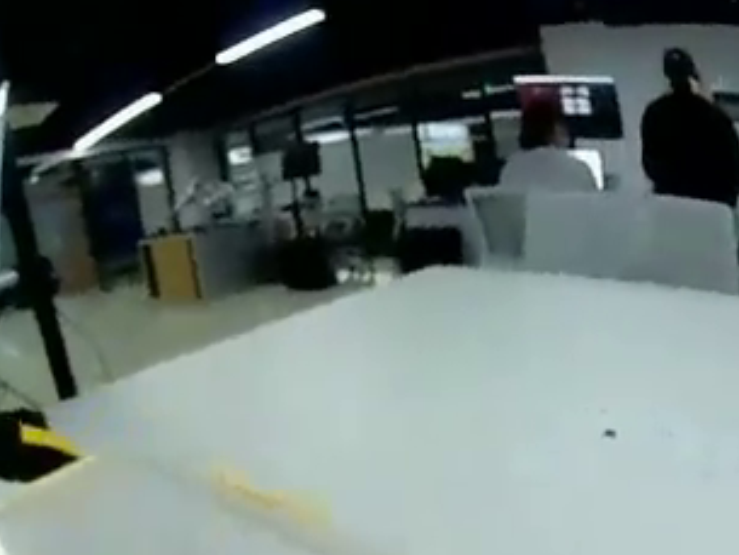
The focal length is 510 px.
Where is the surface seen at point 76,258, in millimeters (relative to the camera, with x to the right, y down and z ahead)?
(-2948, -302, 4660)

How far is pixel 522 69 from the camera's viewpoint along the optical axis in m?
4.485

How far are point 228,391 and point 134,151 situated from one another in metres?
5.323

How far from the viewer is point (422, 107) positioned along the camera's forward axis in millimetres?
4996

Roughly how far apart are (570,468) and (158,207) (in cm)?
545.1

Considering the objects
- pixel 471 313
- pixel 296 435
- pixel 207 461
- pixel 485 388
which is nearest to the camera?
pixel 207 461

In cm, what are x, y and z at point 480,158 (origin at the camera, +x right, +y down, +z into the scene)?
(110.6, -115.4, 480.5)

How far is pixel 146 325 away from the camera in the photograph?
13.098 feet

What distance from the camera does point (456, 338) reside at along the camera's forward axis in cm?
61.0

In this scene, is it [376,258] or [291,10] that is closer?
[291,10]

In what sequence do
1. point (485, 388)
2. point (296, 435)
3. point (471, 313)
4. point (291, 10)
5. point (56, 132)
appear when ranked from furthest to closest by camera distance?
point (56, 132) → point (291, 10) → point (471, 313) → point (485, 388) → point (296, 435)

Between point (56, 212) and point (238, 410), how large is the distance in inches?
203.85

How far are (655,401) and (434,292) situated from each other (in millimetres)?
518

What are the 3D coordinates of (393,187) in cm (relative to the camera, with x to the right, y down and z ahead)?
(27.2, -90.7, 517.7)

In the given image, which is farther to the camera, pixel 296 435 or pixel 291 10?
pixel 291 10

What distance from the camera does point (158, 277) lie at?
4.833 meters

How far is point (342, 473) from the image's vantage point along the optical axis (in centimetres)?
32.0

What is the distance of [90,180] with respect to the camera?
4743 millimetres

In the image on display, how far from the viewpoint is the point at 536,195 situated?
99.0 cm

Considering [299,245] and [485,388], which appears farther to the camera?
[299,245]

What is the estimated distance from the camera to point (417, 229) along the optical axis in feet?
15.780

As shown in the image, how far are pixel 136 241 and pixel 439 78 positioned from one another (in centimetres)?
354.5

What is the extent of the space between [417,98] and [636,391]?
4.945 metres
